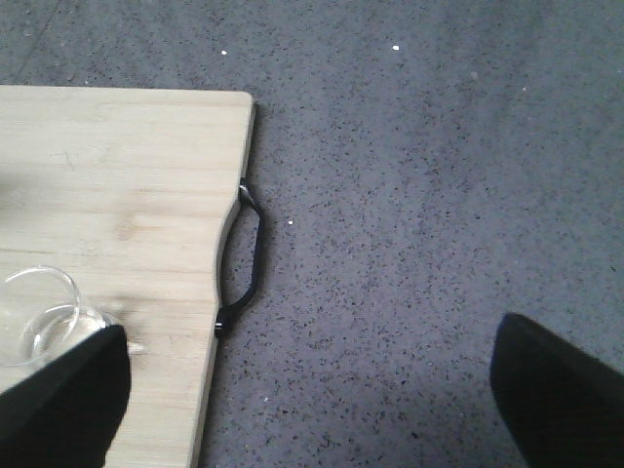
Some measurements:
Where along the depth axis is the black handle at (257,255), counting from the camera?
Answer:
30.6cm
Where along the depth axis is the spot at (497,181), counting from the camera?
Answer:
34.5cm
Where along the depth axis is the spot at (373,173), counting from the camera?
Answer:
35.2cm
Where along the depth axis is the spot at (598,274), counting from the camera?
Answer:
30.7cm
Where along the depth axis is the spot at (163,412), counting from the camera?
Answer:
25.1cm
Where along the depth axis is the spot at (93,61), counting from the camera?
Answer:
41.9cm
